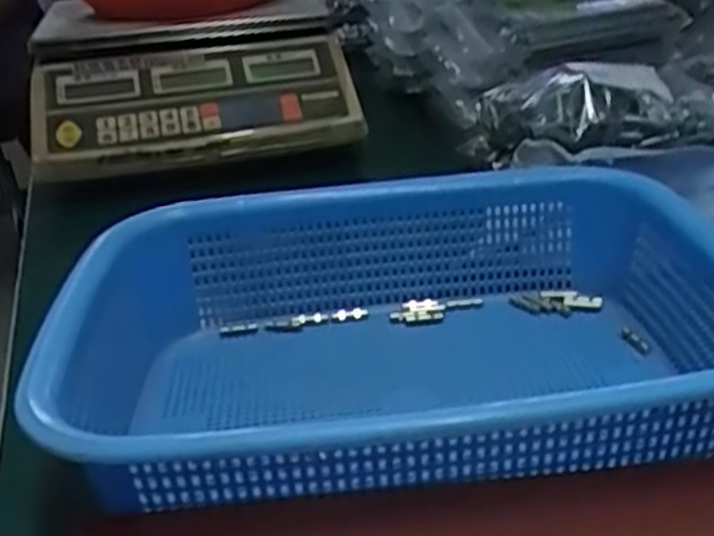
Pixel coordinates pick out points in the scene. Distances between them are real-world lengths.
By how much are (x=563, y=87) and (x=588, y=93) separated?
1.7 centimetres

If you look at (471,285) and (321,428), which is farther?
(471,285)

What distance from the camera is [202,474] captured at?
0.884ft

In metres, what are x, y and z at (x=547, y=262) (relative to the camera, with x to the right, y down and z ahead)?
(0.106, -0.003, 0.446)

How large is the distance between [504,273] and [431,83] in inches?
13.34

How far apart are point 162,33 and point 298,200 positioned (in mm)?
294

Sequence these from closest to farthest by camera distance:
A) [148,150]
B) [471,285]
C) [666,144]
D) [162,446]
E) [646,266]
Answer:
[162,446] < [646,266] < [471,285] < [666,144] < [148,150]

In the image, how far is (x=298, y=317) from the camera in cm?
44.9

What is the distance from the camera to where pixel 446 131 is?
78.9 cm

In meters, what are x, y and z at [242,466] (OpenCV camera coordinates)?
(-0.038, 0.065, 0.267)

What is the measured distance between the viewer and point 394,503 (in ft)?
0.901

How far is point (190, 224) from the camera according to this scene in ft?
1.381

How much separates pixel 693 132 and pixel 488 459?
0.366 m

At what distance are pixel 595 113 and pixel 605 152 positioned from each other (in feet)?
0.090

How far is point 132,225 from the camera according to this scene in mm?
413

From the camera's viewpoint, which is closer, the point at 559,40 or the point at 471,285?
the point at 471,285

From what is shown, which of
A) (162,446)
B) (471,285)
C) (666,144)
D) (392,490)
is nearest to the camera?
(162,446)

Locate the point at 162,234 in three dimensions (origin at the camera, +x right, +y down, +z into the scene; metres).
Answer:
(-0.099, -0.017, 0.421)

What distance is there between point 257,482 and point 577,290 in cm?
24.6

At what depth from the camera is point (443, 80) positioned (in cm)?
72.0

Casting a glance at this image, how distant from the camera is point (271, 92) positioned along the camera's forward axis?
675 millimetres

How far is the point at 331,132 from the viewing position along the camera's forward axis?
0.662m
